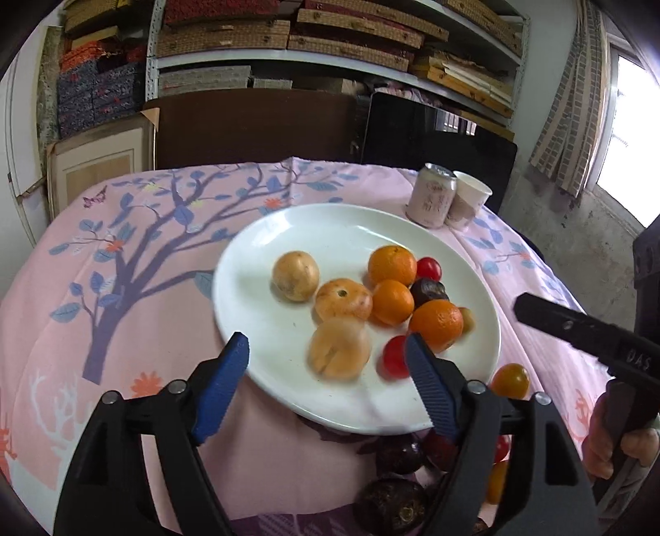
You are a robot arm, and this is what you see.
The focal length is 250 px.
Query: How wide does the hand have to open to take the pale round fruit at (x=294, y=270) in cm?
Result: 3.7 centimetres
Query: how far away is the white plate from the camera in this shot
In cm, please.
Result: 29.2 centimetres
